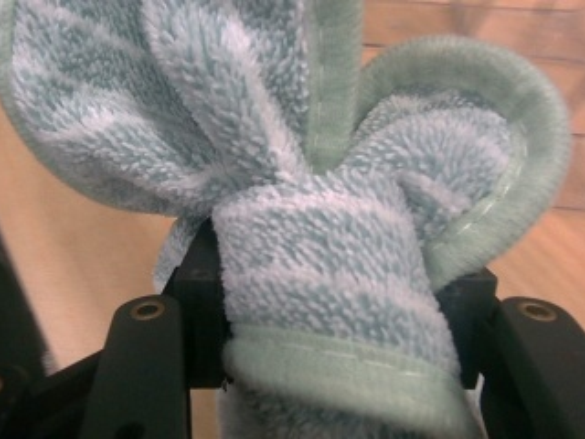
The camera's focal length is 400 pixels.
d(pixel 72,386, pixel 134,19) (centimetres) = 6.3
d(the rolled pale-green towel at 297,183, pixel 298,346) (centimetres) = 2.8
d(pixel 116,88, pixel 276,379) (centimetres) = 6.1
